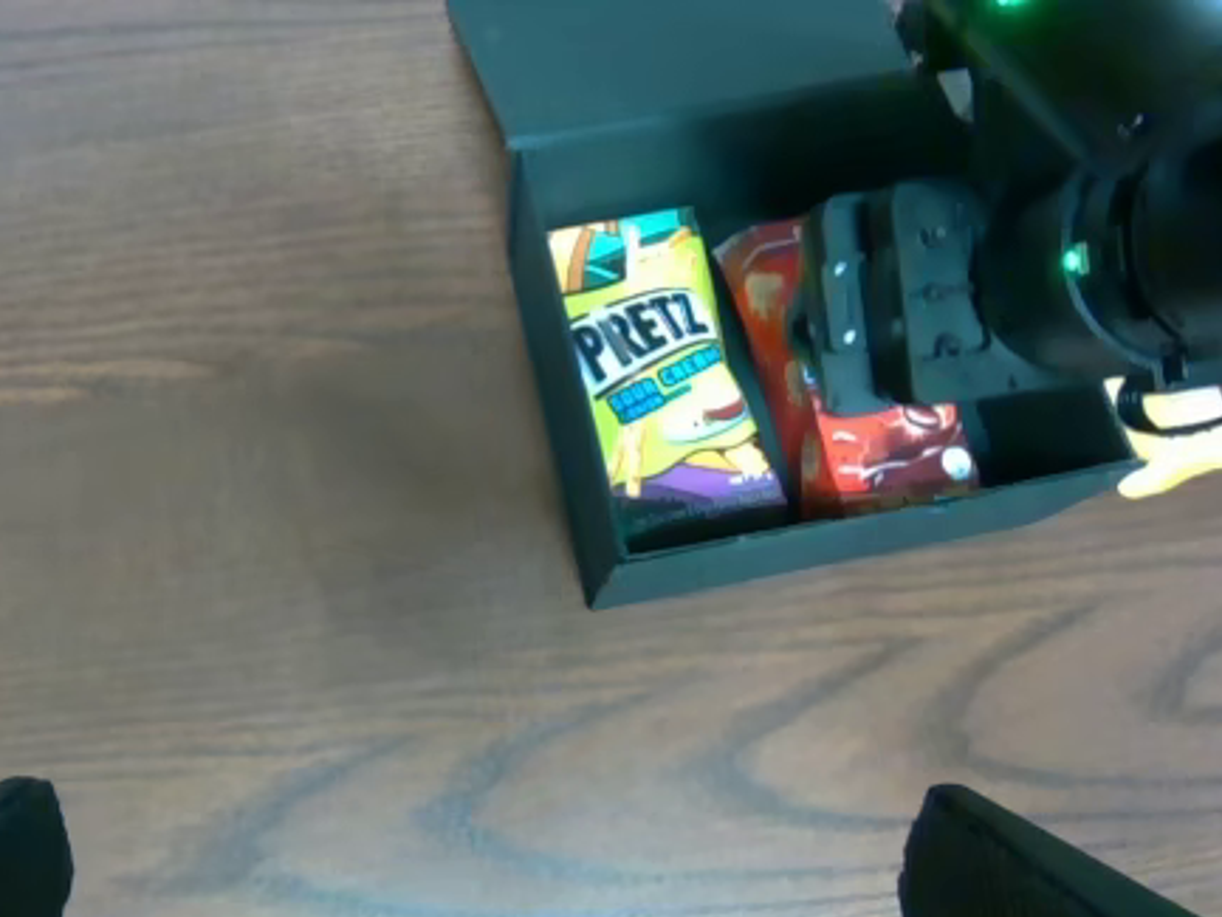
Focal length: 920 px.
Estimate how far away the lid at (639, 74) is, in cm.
39.5
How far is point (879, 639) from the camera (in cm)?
39.0
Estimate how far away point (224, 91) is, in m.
0.48
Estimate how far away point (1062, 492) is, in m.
0.34
